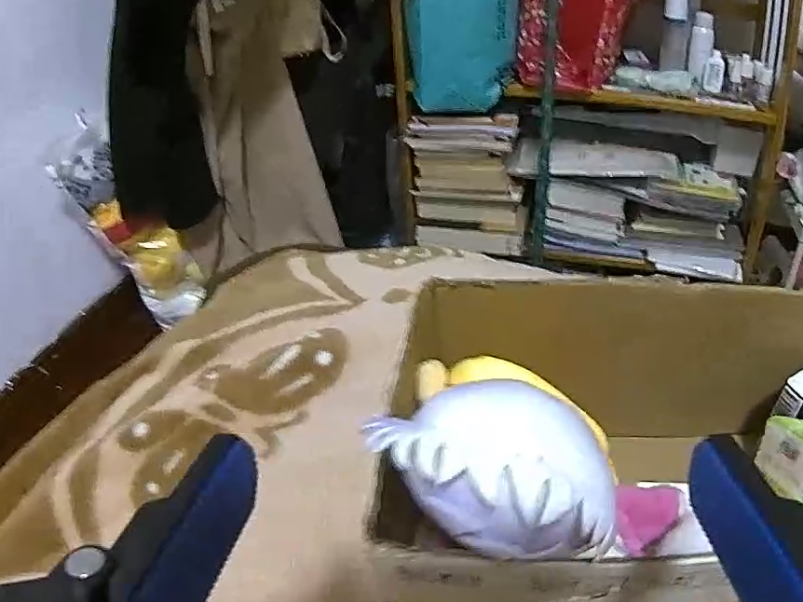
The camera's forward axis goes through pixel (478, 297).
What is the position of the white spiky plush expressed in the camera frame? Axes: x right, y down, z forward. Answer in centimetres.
[0.6, 4.3, 13.3]

